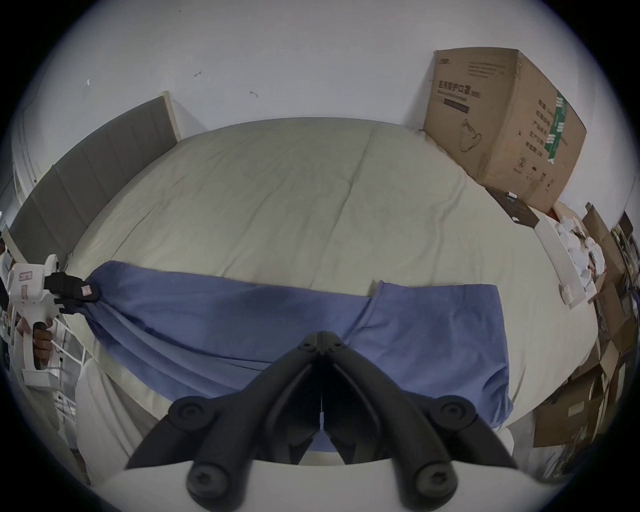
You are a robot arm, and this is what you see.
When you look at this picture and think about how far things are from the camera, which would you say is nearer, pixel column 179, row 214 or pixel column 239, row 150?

pixel column 179, row 214

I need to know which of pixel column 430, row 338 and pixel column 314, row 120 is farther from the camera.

pixel column 314, row 120

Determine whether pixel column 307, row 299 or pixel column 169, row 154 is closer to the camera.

pixel column 307, row 299

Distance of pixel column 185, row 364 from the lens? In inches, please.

5.8

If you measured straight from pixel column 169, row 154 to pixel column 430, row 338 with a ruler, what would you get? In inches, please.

47.2

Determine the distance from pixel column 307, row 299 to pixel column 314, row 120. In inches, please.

34.6

